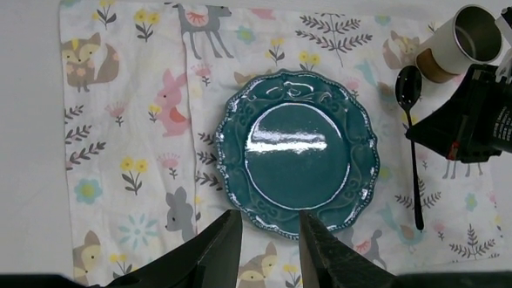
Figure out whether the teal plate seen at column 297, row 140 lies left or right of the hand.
right
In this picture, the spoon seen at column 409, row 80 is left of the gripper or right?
right
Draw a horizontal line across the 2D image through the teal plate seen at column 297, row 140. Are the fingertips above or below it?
below
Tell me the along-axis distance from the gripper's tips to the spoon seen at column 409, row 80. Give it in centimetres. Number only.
29.1
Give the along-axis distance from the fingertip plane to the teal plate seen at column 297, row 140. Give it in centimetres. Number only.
21.8
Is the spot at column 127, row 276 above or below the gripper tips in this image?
below
